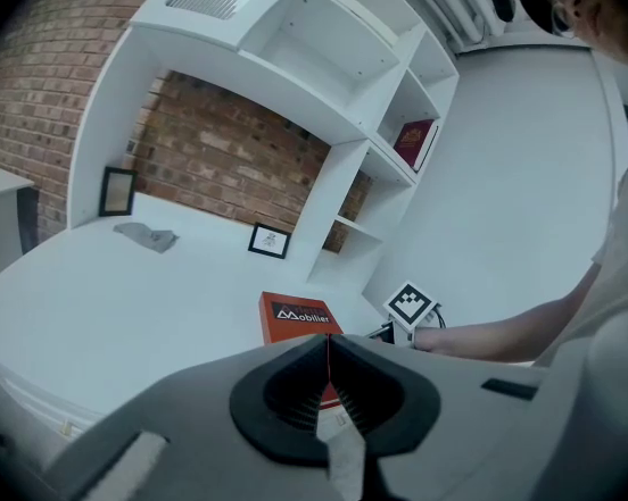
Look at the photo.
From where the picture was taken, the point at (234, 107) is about 50.1 centimeters away.
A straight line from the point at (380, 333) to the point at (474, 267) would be 68.7 centimeters long.
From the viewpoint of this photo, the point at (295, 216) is 77.8 centimeters away.
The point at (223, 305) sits 33.8 centimeters from the camera.
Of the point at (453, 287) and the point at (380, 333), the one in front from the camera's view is the point at (380, 333).
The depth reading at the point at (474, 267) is 58.0 centimeters.
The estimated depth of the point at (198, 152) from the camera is 52.5 centimeters.
